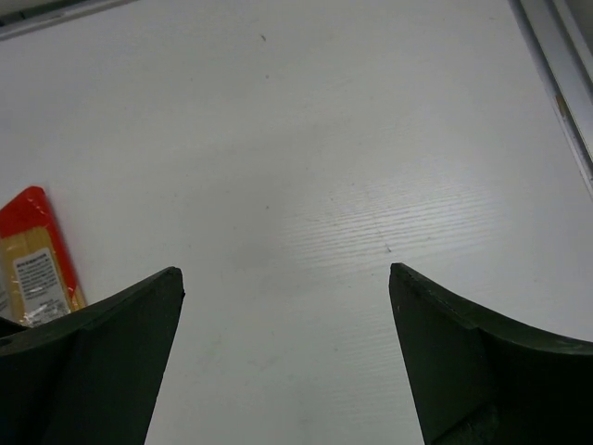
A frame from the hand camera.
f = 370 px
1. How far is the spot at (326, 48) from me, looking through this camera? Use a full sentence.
The distance between the lens and the spot at (326, 48) is 403 mm.
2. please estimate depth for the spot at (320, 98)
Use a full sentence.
Looking through the camera, the spot at (320, 98) is about 387 mm away.
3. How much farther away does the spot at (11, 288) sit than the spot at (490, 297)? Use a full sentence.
Depth-wise, the spot at (11, 288) exceeds the spot at (490, 297) by 53 mm.
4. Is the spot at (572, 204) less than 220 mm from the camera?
no
